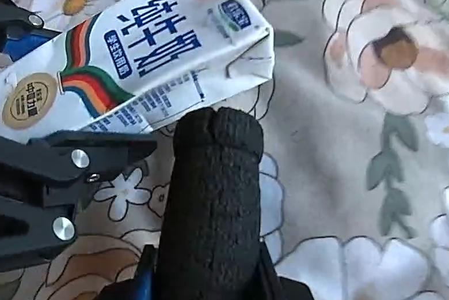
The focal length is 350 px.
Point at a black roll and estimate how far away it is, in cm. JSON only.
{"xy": [210, 243], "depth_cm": 8.9}
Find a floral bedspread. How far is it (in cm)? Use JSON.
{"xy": [438, 81], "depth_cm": 14.6}
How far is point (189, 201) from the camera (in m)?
0.094
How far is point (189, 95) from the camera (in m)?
0.130
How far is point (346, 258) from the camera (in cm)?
12.9
